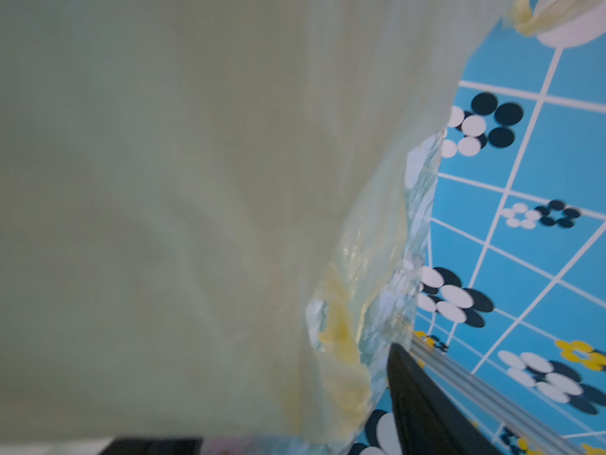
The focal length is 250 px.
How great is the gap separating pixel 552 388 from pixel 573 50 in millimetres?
520

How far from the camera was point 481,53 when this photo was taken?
24.9 cm

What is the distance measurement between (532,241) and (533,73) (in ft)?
0.657

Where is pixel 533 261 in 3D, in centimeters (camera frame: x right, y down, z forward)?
(31.1, 4.3, 35.3)

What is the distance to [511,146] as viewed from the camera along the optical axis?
0.284 metres

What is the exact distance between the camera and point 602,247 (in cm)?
28.8

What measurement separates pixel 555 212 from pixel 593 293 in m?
0.119

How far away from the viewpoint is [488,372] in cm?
56.9

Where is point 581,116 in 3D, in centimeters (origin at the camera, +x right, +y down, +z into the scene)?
(25.7, -9.6, 23.3)

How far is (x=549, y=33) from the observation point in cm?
21.1

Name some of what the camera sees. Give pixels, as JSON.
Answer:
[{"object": "bag", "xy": [155, 198]}]

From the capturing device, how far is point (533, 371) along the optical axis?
478 millimetres

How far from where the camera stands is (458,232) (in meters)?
0.402

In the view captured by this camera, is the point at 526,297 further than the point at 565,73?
Yes

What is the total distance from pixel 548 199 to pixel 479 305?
24.0 cm

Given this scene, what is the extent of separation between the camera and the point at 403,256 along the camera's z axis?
0.336m

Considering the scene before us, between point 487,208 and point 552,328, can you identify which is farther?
point 552,328

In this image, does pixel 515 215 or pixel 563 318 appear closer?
pixel 515 215
